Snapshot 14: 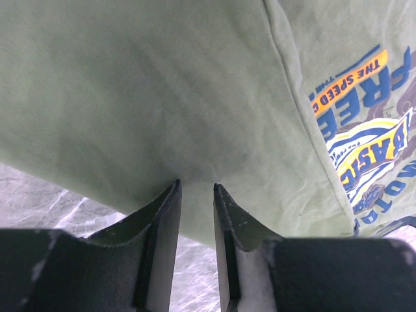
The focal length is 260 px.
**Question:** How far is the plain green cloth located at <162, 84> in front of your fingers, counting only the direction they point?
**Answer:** 1.8 centimetres

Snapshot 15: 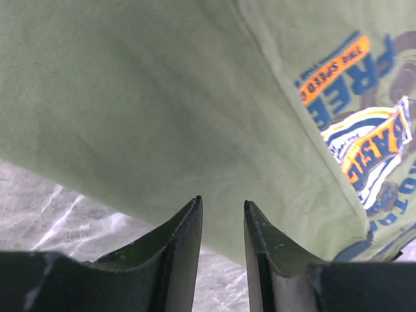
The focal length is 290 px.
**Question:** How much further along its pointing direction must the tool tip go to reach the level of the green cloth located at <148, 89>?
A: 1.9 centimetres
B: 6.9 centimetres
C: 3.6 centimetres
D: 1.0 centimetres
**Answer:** C

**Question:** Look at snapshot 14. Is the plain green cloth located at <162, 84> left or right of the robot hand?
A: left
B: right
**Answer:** A

